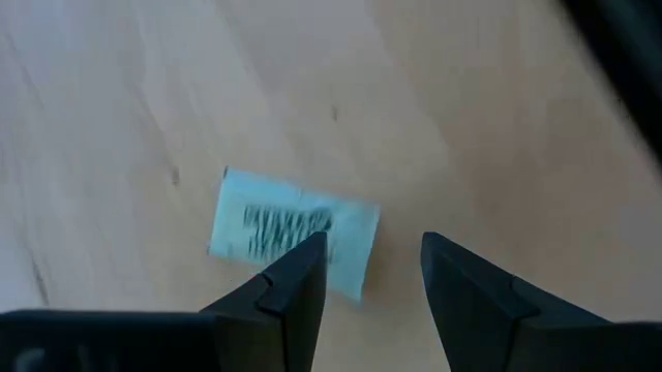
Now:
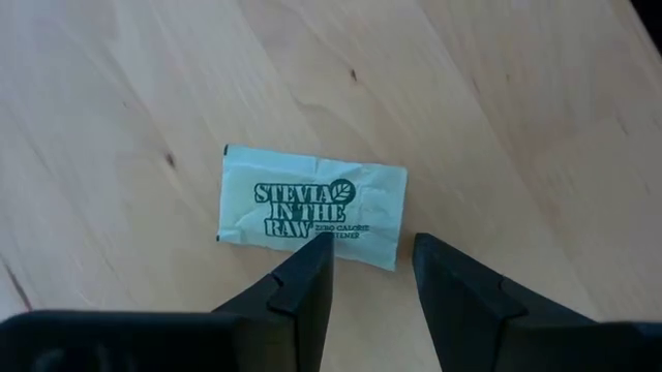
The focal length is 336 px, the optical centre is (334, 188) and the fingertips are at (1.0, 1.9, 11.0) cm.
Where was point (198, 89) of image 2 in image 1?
[205, 117]
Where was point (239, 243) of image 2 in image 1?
[226, 257]
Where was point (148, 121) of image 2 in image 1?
[161, 141]
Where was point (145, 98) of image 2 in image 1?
[160, 122]
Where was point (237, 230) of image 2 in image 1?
[225, 245]
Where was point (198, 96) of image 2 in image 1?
[205, 123]
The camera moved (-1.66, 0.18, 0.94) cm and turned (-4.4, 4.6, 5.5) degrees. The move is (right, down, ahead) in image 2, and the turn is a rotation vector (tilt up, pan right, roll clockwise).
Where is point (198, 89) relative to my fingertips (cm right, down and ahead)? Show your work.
Match in image 1: (205, 117)
Lens distortion: small
Corrected for the turn = (205, 117) rotated by (4.4, -4.6, -5.5) degrees = (162, 101)
Shift in x = 162 - 198 = -36 px
Pixels from centre = 162 - 334 = -172 px
Depth = (focal length * move right - pixels from centre * move ahead) / shift = (336 * (-1.66) - (-172) * 0.94) / (-36) = (-557.76 - (-161.68)) / (-36) = -396.08 / (-36) = 11.0 cm
Right of the camera = (x - centre x) * depth / focal length = (198 - 334) * 11.0 / 336 = -4.5 cm
Down from the camera = (y - centre y) * depth / focal length = (89 - 188) * 11.0 / 336 = -3.2 cm
From the fingertips = (right, down, depth) - fingertips = (-4.5, -3.2, 11.0) - (1.0, 1.9, 11.0) = (-5.5, -5.1, 0.0) cm
If I closed now, would that point be between the fingertips? no
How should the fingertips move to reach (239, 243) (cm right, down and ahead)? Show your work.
Match in image 1: (226, 257)
Lens distortion: small
Corrected for the turn = (226, 257) rotated by (4.4, -4.6, -5.5) degrees = (203, 244)
Shift in x = 203 - 239 = -36 px
Pixels from centre = 203 - 334 = -131 px
Depth = (focal length * move right - pixels from centre * move ahead) / shift = (336 * (-1.66) - (-131) * 0.94) / (-36) = (-557.76 - (-123.14)) / (-36) = -434.62 / (-36) = 12.1 cm
Right of the camera = (x - centre x) * depth / focal length = (239 - 334) * 12.1 / 336 = -3.4 cm
Down from the camera = (y - centre y) * depth / focal length = (243 - 188) * 12.1 / 336 = 2.0 cm
From the fingertips = (right, down, depth) - fingertips = (-3.4, 2.0, 12.1) - (1.0, 1.9, 11.0) = (-4.4, 0.1, 1.1) cm
If I closed now, would that point be between the fingertips? maybe
